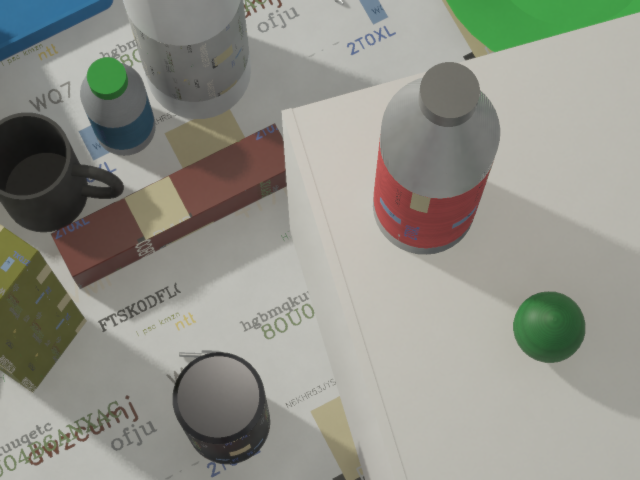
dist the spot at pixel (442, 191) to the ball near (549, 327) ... 4.9 inches.
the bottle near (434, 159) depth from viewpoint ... 30.8 inches.
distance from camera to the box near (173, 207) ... 46.7 inches.
